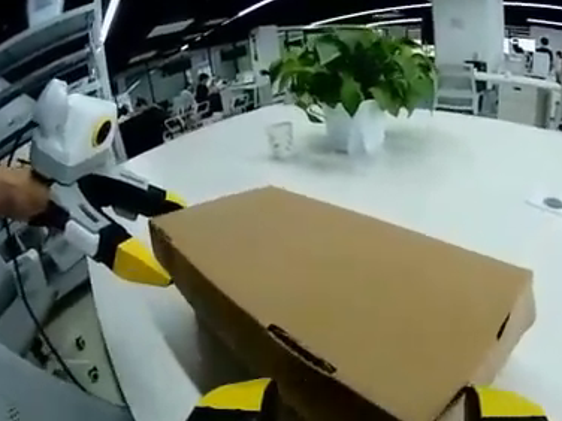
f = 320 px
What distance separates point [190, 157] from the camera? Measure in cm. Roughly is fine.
108 cm
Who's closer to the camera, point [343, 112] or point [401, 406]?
point [401, 406]
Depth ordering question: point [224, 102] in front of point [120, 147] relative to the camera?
no
